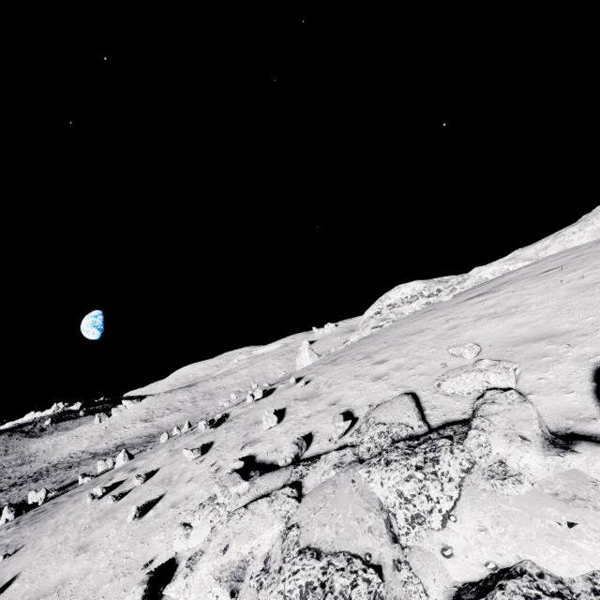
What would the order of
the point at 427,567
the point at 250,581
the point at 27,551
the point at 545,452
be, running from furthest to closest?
the point at 27,551, the point at 250,581, the point at 545,452, the point at 427,567

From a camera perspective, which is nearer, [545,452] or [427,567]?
[427,567]

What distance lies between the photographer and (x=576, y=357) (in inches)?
195

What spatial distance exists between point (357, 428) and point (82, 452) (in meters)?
68.4

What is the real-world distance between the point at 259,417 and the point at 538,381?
7133mm

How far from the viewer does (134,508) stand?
667cm

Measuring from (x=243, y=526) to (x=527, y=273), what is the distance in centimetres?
1224

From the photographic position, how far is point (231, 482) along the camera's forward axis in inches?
219

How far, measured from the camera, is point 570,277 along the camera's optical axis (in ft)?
27.1

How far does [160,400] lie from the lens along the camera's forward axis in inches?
2926

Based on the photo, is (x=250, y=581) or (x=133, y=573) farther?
(x=133, y=573)

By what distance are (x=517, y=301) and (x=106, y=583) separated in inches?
436

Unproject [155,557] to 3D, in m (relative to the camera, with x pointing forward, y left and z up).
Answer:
(5.21, 2.51, -4.47)

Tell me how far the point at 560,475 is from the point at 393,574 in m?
1.93

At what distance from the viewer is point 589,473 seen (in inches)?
115

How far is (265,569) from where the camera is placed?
11.8 feet

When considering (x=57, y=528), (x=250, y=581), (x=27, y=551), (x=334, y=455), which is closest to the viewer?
(x=250, y=581)

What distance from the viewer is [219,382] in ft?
252

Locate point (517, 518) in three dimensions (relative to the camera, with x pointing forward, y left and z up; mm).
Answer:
(2801, -2035, -2044)

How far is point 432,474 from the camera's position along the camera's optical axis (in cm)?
362

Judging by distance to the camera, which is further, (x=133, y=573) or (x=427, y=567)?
(x=133, y=573)

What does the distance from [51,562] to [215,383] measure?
2932 inches

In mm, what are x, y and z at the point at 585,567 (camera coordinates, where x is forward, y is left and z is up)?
(2359, -2245, -2105)
